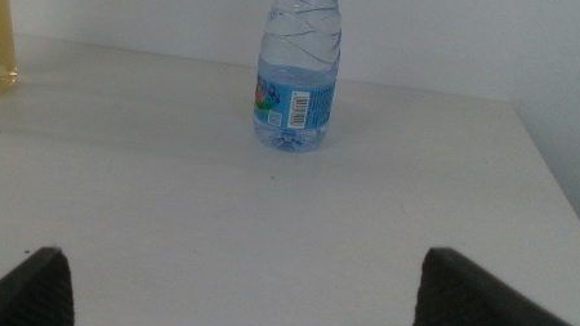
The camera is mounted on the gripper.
Looking at the gripper, is the bottle @ (299, 57) off to its left or its right? Reply in plain English. Right for the bottle @ (299, 57).
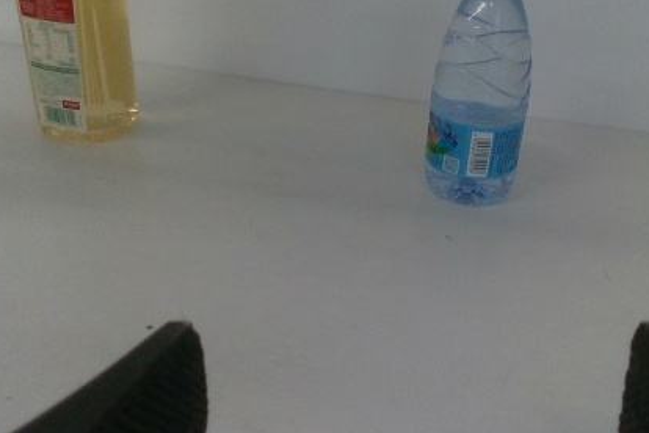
Looking at the gripper, is the bottle @ (485, 60) off to its left or its right? Reply in plain English. Right for the bottle @ (485, 60).
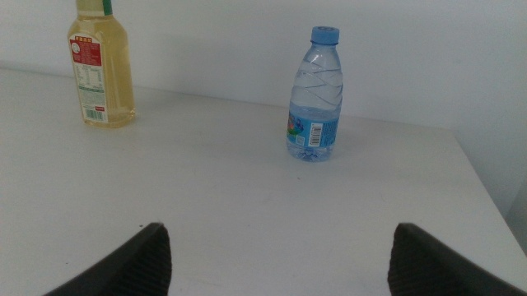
Looking at the gripper, is the bottle @ (315, 103) off to its left or its right? Reply in plain English. Right for the bottle @ (315, 103).
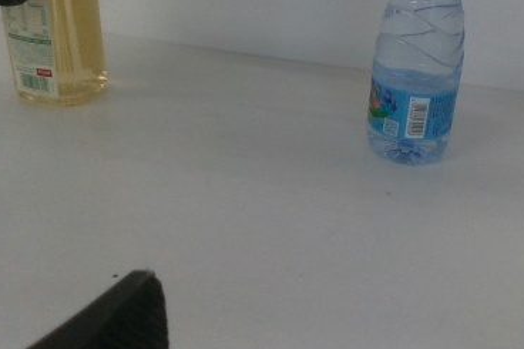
Looking at the gripper, is the bottle @ (417, 63) off to its left or its right? Reply in plain English. Right for the bottle @ (417, 63).
